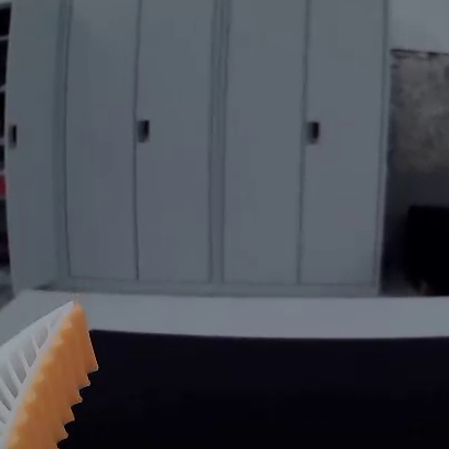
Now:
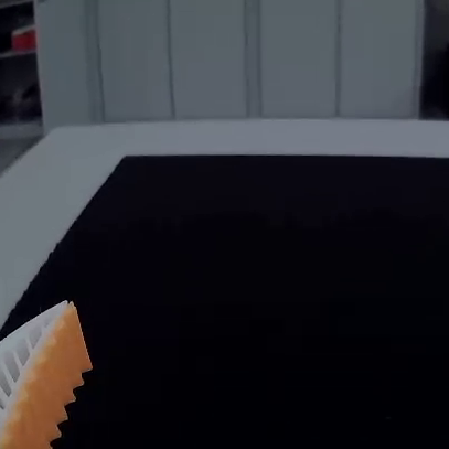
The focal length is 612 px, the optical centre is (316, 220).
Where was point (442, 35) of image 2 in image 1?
[404, 198]
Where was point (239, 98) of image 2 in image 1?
[203, 263]
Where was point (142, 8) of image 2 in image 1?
[109, 165]
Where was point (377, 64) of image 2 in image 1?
[339, 230]
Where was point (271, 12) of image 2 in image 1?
[235, 177]
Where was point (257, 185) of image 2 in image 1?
[218, 367]
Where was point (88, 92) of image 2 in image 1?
[56, 246]
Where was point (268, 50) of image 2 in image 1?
[232, 215]
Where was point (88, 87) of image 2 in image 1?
[56, 241]
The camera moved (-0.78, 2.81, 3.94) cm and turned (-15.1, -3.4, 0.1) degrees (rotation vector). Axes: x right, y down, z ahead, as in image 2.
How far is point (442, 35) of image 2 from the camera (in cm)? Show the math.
In image 1: (404, 198)
Lens distortion: too large to triangulate
Estimated depth ~ 386.2 cm
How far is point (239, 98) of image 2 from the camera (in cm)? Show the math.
In image 1: (203, 263)
Lens distortion: small
Without the rotation = (203, 263) rotated by (15.1, 3.4, -0.1) degrees = (239, 101)
Disparity in y = 101 - 98 = 3 px, too small to triangulate
Estimated depth ~ 355.8 cm
